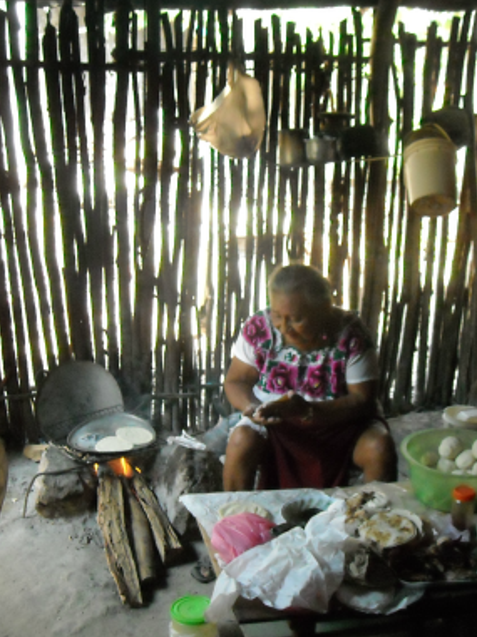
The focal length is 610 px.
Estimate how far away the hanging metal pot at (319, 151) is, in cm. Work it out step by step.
Endpoints: (304, 150), (338, 150)
Physical size: about 19.3 cm
Size in pixels = 338 - 304 = 34 px
Distance from the camera = focal length * physical size / size in pixels = 610 * 19.3 / 34 = 346.3 cm
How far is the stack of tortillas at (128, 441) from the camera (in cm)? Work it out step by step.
Endpoints: (95, 443), (154, 436)
Physical size: about 34.6 cm
Size in pixels = sqrt((154 - 95)^2 + (443 - 436)^2) = 59 px
Distance from the camera = focal length * physical size / size in pixels = 610 * 34.6 / 59 = 357.7 cm
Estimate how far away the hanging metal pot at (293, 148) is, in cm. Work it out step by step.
Endpoints: (292, 129), (292, 167)
Physical size: about 22.9 cm
Size in pixels = 167 - 129 = 38 px
Distance from the camera = focal length * physical size / size in pixels = 610 * 22.9 / 38 = 367.6 cm
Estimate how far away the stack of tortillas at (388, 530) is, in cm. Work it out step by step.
Endpoints: (359, 537), (415, 522)
Physical size: about 19.5 cm
Size in pixels = sqrt((415 - 359)^2 + (537 - 522)^2) = 58 px
Distance from the camera = focal length * physical size / size in pixels = 610 * 19.5 / 58 = 205.1 cm
